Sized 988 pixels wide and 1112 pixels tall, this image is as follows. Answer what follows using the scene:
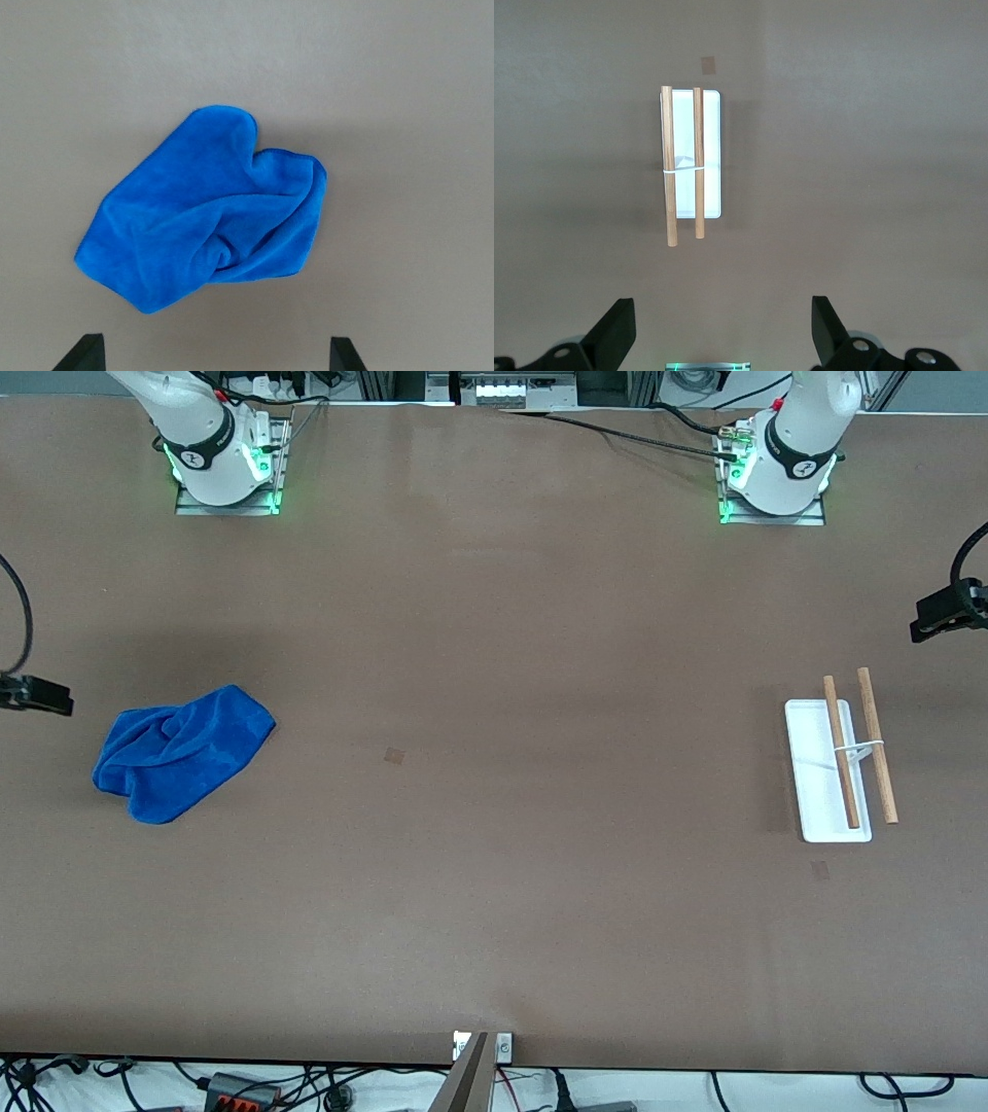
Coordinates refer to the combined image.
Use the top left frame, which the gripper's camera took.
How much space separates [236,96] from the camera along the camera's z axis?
0.400m

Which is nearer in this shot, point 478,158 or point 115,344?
point 478,158

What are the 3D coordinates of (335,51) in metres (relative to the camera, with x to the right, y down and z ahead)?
(0.088, -0.133, 0.390)

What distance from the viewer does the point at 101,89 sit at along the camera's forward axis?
0.395m

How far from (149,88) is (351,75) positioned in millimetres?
206

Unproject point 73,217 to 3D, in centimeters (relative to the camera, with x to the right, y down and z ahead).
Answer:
(-19.6, 3.7, 42.9)

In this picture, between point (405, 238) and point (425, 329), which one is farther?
point (425, 329)

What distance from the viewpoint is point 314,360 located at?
18.87 inches

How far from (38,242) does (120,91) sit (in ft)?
0.655

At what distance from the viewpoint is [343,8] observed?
38.0cm

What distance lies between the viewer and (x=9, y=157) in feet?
1.348

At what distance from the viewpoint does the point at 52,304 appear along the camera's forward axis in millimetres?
455

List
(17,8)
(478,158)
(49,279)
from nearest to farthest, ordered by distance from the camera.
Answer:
(17,8) < (478,158) < (49,279)

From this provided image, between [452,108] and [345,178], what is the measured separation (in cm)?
13.2

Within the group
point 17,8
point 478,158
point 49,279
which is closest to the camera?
point 17,8

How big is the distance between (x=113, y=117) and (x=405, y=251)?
0.359 meters

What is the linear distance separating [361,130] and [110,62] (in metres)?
0.267

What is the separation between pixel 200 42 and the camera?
0.386m

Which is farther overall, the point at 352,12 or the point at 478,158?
the point at 478,158

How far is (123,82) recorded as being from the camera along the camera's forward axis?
394 mm

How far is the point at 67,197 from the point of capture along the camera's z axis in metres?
0.423

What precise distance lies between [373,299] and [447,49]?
0.947 ft

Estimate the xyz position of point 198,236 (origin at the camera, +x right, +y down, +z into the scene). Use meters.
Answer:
(-0.053, 0.056, 0.418)
